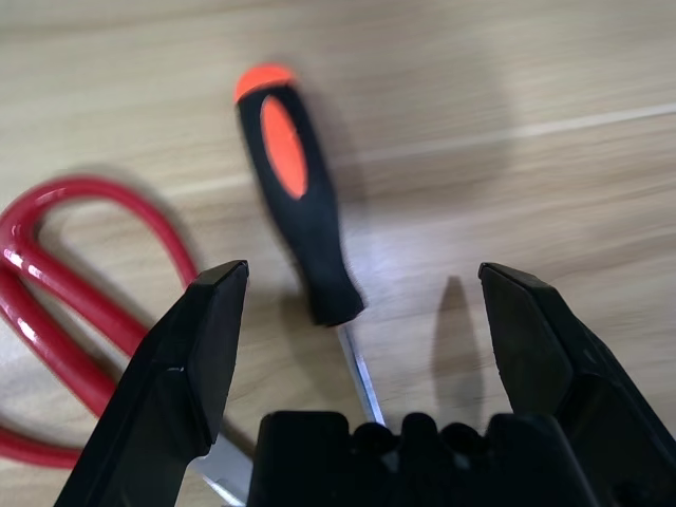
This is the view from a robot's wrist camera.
| distance from camera to the orange-and-black-handled screwdriver at (297, 202) | 12.9cm |
| distance from camera to the spot at pixel (294, 175) | 12.9cm |
| distance from camera to the spot at pixel (537, 425) | 6.1cm |
| distance from camera to the spot at pixel (308, 107) | 15.4cm |
| distance from camera to the spot at pixel (411, 70) | 15.6cm |
| distance from camera to the spot at pixel (44, 397) | 13.4cm |
| the orange-and-black-handled screwdriver at (297, 202)–the spot at pixel (411, 70) distance | 7.2cm |
| the spot at pixel (218, 193) z distance from camera | 14.7cm |
